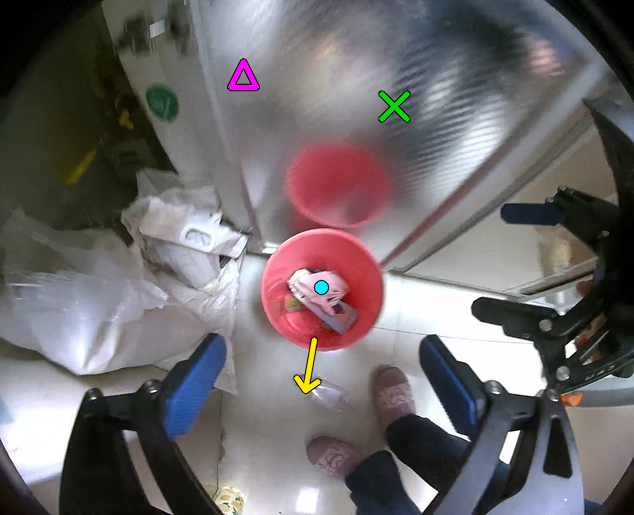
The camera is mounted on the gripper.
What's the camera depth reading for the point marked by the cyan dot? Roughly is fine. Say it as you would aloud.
five hundred twenty-one millimetres

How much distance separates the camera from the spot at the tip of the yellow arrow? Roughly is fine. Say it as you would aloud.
five hundred fifty-one millimetres

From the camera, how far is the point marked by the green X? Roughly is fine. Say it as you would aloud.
one hundred eighty-five millimetres

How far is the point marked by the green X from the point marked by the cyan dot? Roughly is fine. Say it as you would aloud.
three hundred ninety-four millimetres

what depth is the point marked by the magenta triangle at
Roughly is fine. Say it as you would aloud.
one hundred sixty-four millimetres

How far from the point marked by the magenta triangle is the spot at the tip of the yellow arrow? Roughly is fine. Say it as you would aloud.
six hundred nineteen millimetres

